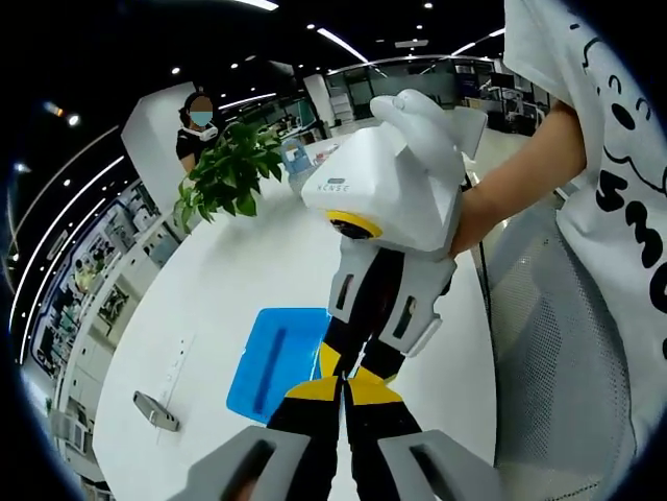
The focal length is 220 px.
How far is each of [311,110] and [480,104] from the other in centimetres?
381.7

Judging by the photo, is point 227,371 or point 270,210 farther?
point 270,210

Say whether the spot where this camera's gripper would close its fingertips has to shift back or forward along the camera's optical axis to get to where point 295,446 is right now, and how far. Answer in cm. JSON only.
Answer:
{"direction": "back", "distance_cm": 7.0}

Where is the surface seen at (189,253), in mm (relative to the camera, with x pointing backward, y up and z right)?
(-731, 64, -636)

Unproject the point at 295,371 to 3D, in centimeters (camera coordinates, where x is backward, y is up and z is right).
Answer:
(-29.3, -15.0, -7.4)

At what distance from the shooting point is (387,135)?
0.291 feet

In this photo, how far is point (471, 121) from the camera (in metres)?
0.790

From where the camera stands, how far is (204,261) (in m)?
0.629

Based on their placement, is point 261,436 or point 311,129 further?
point 311,129

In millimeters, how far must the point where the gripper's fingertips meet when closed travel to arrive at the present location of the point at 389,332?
37

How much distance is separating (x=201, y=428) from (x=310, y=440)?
381 mm

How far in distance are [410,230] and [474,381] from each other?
0.780 ft

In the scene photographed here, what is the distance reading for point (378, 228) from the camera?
99mm

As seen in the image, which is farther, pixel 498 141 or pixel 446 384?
pixel 498 141

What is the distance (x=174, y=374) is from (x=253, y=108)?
18.046 ft

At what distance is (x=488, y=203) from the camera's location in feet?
0.492

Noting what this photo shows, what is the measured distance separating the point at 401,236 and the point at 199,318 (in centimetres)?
52.5

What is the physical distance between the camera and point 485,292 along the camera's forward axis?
1.021ft

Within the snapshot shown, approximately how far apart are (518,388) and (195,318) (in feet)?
2.097

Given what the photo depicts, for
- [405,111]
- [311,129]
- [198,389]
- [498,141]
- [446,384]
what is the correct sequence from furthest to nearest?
1. [498,141]
2. [311,129]
3. [198,389]
4. [446,384]
5. [405,111]

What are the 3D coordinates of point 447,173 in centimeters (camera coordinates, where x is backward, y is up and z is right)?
(-8.4, 4.2, 4.5)

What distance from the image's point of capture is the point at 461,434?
0.174 metres

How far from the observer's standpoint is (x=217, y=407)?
27.1cm

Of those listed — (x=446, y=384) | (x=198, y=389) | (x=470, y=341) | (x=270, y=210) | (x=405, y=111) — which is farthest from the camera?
(x=270, y=210)

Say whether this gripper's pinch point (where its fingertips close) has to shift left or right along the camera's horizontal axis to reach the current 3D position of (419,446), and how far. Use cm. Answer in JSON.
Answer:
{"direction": "right", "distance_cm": 1.8}

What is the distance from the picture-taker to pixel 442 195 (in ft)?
0.312

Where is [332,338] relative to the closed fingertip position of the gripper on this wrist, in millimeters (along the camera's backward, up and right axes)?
(-46, 6, -13)
